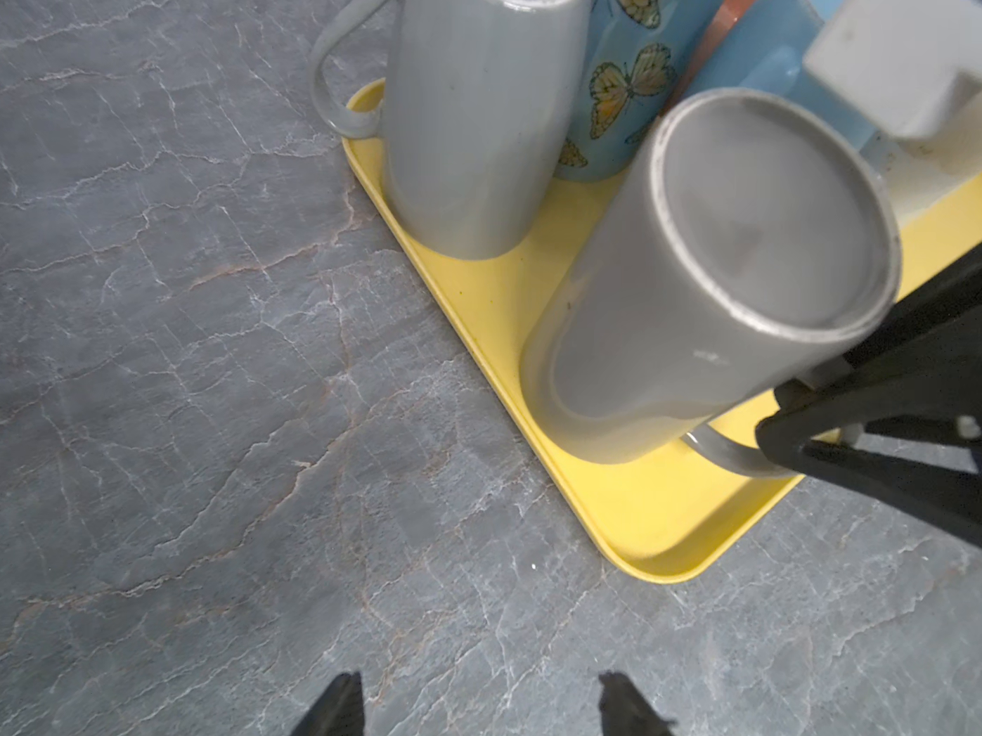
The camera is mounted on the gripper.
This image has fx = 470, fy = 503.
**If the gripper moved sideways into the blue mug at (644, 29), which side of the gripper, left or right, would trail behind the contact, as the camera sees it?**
left

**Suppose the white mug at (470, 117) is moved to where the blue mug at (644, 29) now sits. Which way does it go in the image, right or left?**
right

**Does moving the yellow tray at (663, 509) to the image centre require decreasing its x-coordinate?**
yes

